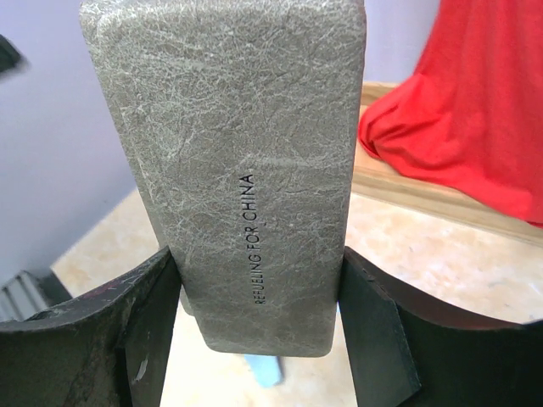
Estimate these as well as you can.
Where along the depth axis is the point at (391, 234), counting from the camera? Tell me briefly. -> I'd say 48.0 centimetres.
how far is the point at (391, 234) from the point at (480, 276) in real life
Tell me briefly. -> It comes to 12.2 centimetres.
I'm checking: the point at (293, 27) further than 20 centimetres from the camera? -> no
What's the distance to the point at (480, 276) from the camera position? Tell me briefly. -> Approximately 40.5 centimetres.
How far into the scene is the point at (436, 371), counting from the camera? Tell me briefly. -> The camera is 6.1 centimetres from the point at (436, 371).
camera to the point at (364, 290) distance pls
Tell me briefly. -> 10.3 centimetres.
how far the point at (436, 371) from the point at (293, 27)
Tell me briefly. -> approx 7.5 centimetres
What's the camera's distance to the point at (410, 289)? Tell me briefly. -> The depth is 9.4 centimetres.
